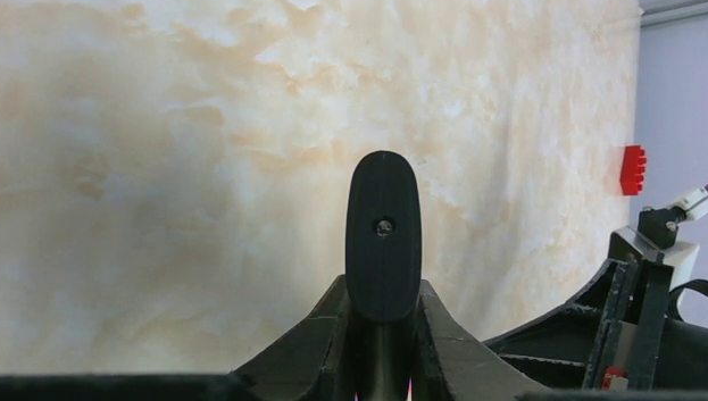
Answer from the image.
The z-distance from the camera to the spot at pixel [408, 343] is 0.100 metres.
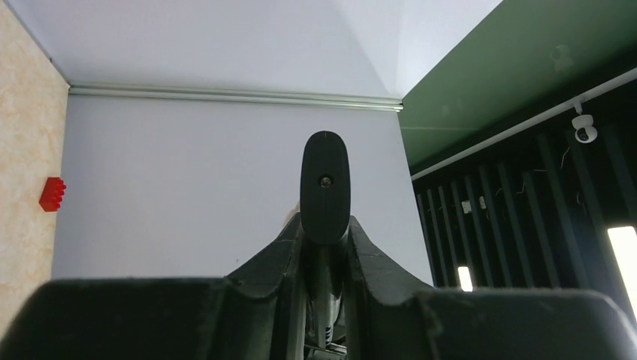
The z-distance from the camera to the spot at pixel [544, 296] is 0.034 metres.
